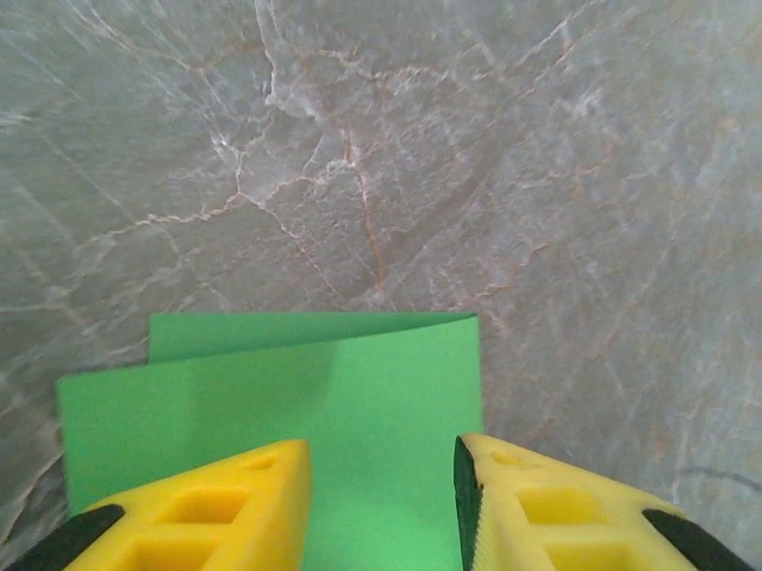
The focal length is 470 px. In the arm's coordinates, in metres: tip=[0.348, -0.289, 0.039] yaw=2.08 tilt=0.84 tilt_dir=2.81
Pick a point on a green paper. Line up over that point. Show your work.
Green paper: at (382, 403)
Spot straight below the gripper: (325, 440)
Gap right in the picture ≈ 0.017 m
Gap up in the picture ≈ 0.006 m
Picture right, in the arm's axes = (cos(yaw), sin(yaw)) = (cos(2.08), sin(2.08)) = (-0.487, 0.873)
Picture up, in the arm's axes = (-sin(yaw), cos(yaw)) = (-0.873, -0.487)
Move = gap right × picture right + gap up × picture up = 0.017 × (-0.487, 0.873) + 0.006 × (-0.873, -0.487) = (-0.014, 0.012) m
New position = tip + move = (0.348, -0.289) + (-0.014, 0.012) = (0.334, -0.277) m
Length of the move = √((-0.014)² + 0.012²) = 0.018 m
Lined up to begin with (within 0.02 m)? 0.018 < 0.02, so yes
